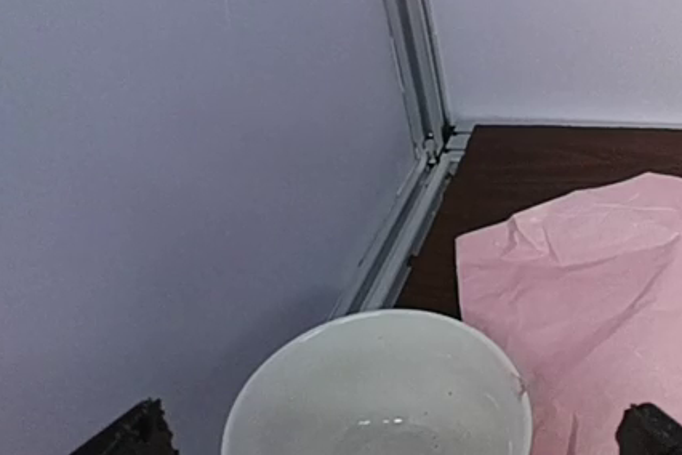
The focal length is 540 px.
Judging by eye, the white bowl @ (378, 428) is twenty-two centimetres from the camera.
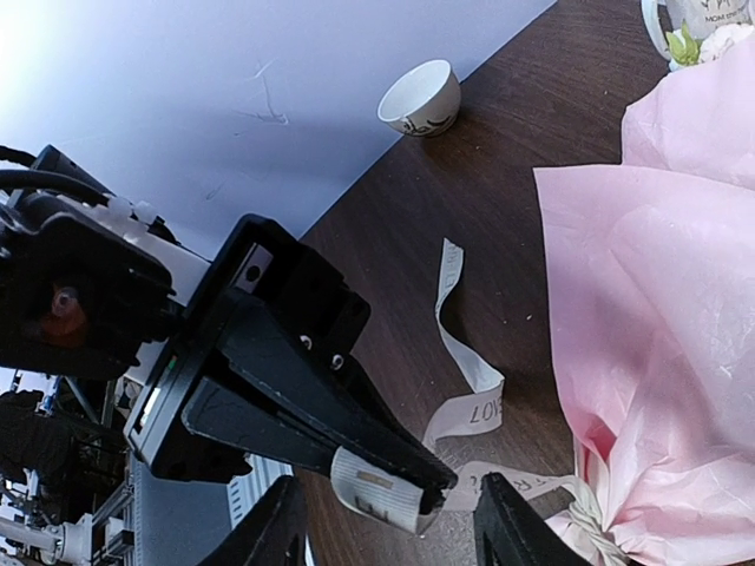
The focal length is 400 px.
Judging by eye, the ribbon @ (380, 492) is nine centimetres from the camera.
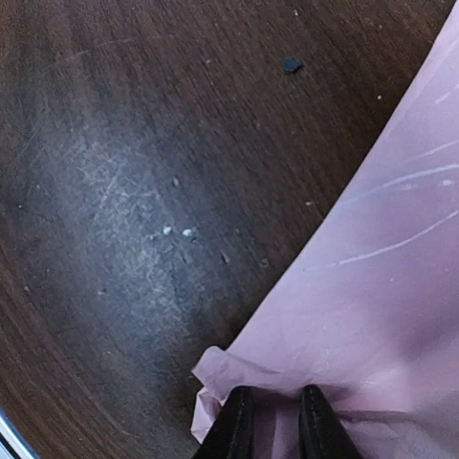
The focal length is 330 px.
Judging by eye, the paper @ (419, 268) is nine centimetres from the camera.
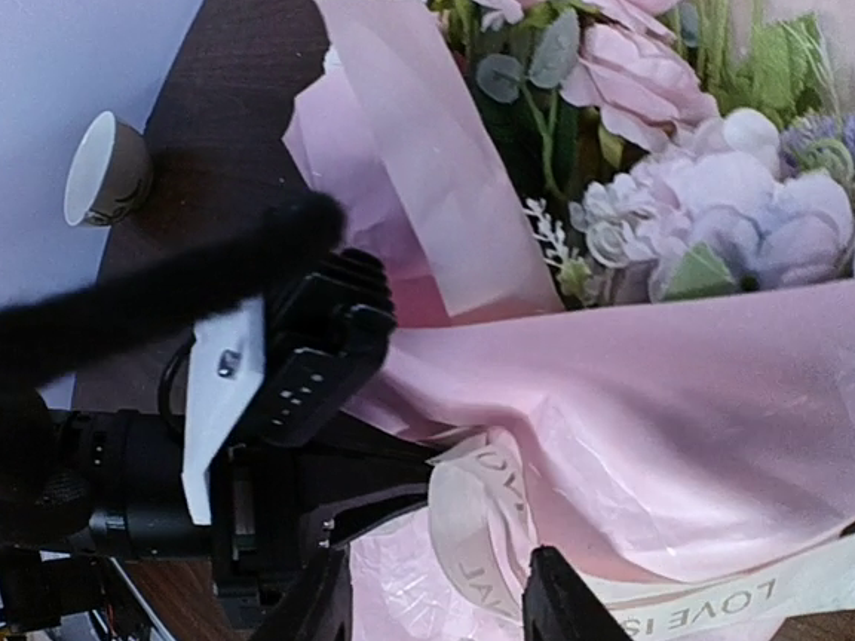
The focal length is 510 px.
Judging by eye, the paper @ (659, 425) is twelve centimetres from the camera.
